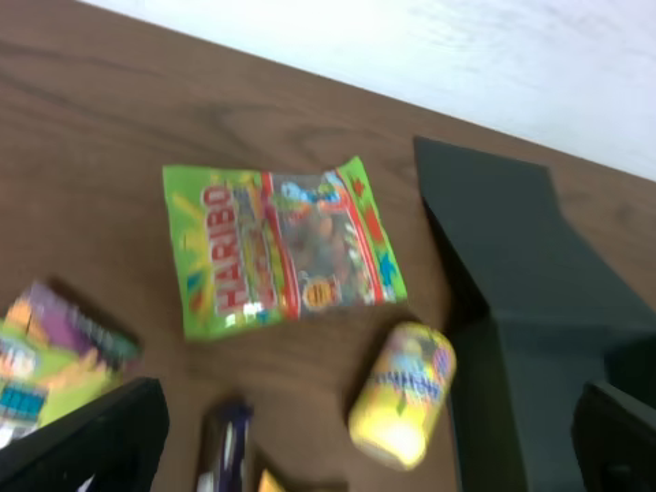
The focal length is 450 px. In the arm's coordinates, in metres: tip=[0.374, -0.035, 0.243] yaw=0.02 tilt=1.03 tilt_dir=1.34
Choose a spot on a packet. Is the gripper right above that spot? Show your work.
Packet: at (283, 246)
Going straight down, the gripper lands at: (224, 467)
Error right in the image ≈ 0.020 m
Error up in the image ≈ 0.164 m
Image right, in the arm's axes = (cos(yaw), sin(yaw)) = (cos(0.02), sin(0.02)) = (1.000, 0.020)
Image up, in the arm's axes = (-sin(yaw), cos(yaw)) = (-0.020, 1.000)
Move = error right × image right + error up × image up = 0.020 × (1.000, 0.020) + 0.164 × (-0.020, 1.000) = (0.017, 0.164) m
Goal = tip + move = (0.374, -0.035) + (0.017, 0.164) = (0.391, 0.129) m
Distance to move = √(0.017² + 0.164²) = 0.165 m
Lined up (within 0.02 m)? 0.165 ≥ 0.02, so no
